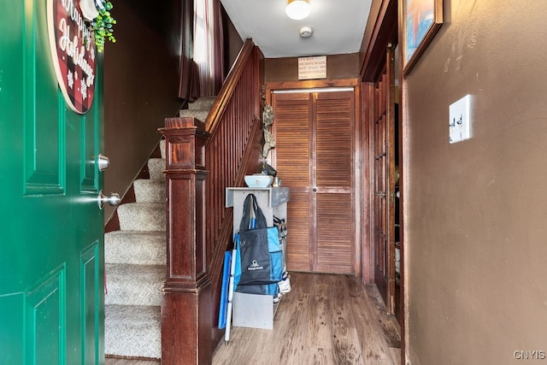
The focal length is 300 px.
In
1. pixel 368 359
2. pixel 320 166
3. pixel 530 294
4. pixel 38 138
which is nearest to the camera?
pixel 530 294

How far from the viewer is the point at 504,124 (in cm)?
67

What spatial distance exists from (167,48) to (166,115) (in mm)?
762

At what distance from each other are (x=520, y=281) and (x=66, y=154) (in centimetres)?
115

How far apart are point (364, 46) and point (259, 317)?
2.60 m

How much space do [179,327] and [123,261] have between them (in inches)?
35.9

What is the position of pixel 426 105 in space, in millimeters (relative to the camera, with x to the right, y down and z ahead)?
(596, -299, 1175)

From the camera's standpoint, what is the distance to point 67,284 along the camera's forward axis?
32.9 inches

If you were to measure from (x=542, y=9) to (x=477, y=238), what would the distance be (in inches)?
21.0

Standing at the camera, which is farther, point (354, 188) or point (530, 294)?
point (354, 188)

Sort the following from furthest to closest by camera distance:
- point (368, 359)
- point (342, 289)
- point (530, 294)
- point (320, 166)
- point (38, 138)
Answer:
point (320, 166)
point (342, 289)
point (368, 359)
point (38, 138)
point (530, 294)

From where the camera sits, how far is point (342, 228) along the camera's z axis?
11.2 feet

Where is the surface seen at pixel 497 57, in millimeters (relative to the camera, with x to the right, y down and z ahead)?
(518, -288, 699)

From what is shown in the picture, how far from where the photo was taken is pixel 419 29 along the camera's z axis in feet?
3.99

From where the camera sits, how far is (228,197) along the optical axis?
2.26 meters

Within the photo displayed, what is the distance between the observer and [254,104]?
3.10m

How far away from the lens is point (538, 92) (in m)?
0.56

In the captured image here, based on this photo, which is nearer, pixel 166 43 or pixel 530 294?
pixel 530 294

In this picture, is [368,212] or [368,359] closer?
[368,359]

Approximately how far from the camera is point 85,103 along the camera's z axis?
37.5 inches

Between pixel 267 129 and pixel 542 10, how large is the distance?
2912 mm

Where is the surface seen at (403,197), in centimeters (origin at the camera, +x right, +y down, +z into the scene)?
(62, 7, 145)

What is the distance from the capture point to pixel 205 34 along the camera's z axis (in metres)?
3.43
